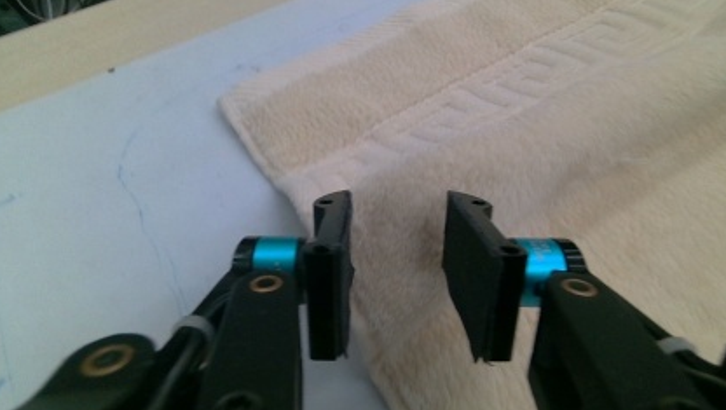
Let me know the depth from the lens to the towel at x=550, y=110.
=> 16.1 centimetres
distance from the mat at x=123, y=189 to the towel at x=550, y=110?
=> 17.9 centimetres
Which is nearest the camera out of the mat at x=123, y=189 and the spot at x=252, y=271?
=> the spot at x=252, y=271
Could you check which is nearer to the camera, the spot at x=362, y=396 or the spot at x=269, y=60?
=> the spot at x=362, y=396
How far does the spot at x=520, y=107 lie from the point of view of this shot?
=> 16.5 centimetres
